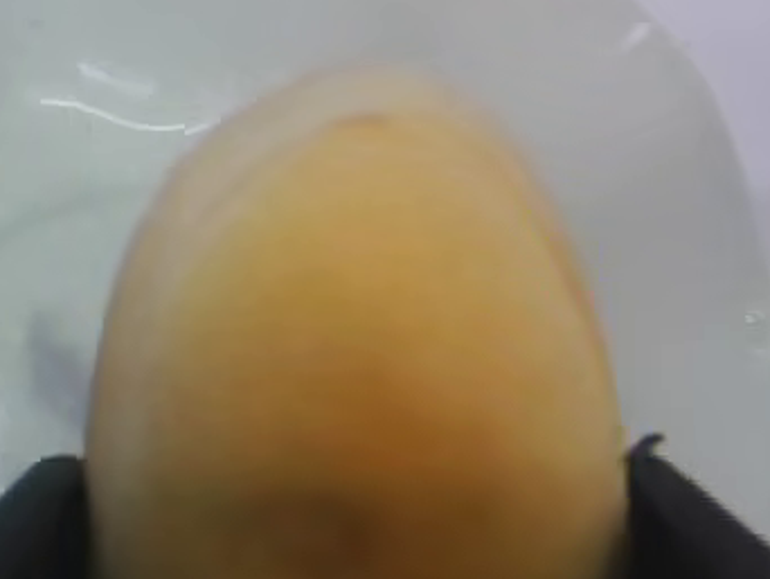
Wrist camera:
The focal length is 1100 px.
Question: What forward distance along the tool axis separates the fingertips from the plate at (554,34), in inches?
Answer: 4.3 inches

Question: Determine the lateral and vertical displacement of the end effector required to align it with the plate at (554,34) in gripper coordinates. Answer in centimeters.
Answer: right by 4.0 centimeters and up by 3.5 centimeters

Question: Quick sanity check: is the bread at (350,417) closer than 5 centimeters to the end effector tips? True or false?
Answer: true

